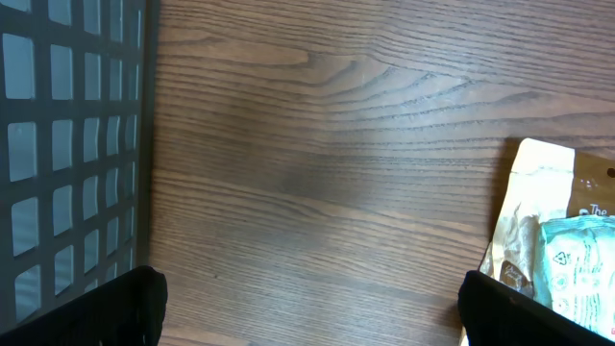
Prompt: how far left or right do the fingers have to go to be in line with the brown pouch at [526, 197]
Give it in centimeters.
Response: 16.7 to the right

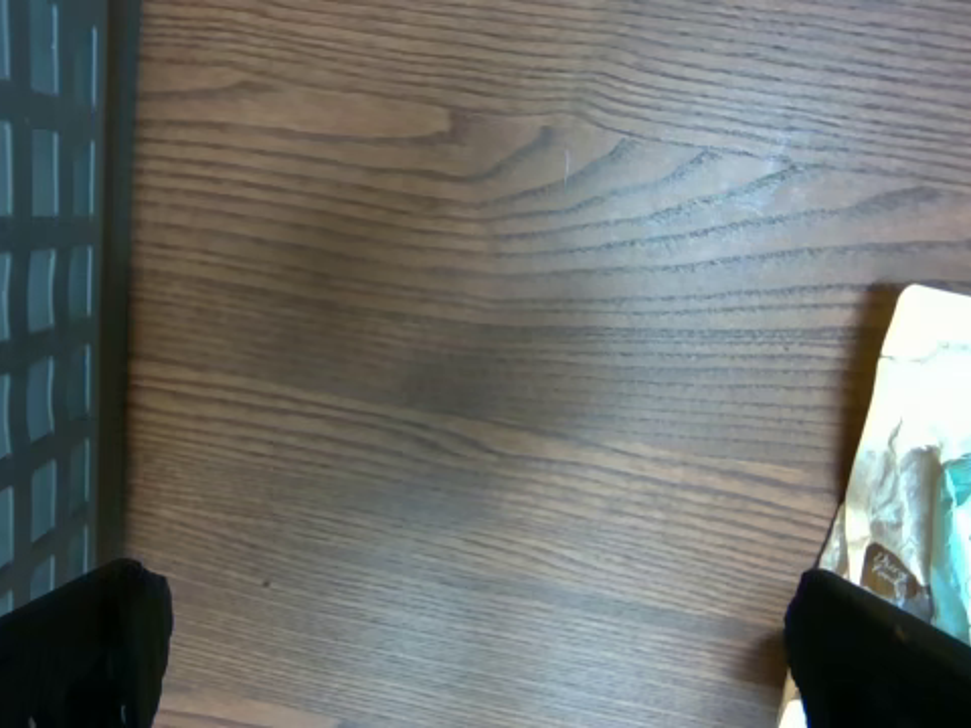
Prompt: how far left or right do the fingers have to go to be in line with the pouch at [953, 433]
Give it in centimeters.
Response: 17.5 to the right

